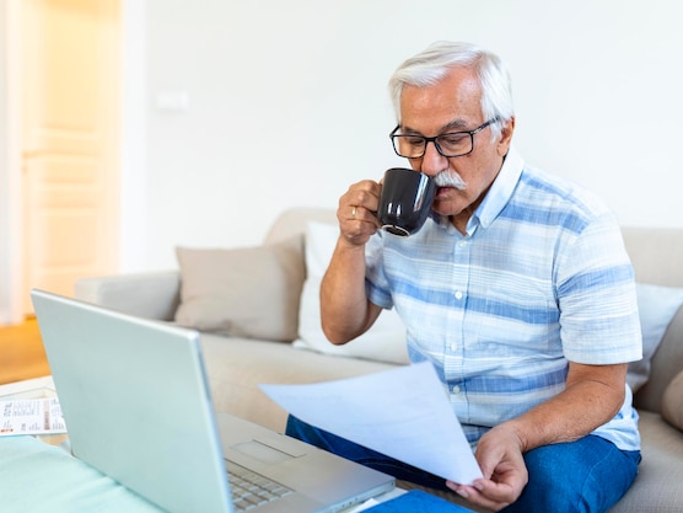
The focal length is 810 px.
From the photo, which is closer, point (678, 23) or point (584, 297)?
point (584, 297)

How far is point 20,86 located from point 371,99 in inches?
95.6

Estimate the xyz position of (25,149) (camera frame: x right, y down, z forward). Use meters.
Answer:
(-1.77, -0.60, 4.50)

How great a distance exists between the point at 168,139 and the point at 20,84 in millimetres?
1291

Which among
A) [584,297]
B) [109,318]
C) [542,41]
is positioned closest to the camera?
[109,318]

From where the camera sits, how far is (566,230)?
1.30m

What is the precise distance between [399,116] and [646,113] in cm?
114

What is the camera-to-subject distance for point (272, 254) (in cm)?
259

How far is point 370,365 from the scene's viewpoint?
7.12 feet

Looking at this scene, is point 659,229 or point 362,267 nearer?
point 362,267

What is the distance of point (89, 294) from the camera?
2.41 m

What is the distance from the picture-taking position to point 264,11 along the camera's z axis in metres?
3.21

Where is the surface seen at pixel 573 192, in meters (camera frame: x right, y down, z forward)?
(0.39, -0.11, 1.34)

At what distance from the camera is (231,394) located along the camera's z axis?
2083 millimetres

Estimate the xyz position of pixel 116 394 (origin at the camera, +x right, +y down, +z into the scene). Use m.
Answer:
(-0.24, 0.15, 0.85)

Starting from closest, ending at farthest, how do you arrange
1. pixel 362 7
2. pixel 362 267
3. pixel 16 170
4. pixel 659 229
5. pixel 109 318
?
pixel 109 318 < pixel 362 267 < pixel 659 229 < pixel 362 7 < pixel 16 170

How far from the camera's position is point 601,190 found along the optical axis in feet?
7.60

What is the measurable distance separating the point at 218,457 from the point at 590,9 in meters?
1.97

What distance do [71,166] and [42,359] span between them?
141 centimetres

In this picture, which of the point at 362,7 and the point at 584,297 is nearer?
the point at 584,297

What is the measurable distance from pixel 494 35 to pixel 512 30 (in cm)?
6

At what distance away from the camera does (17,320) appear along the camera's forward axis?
4.47m

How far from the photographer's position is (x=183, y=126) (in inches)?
140
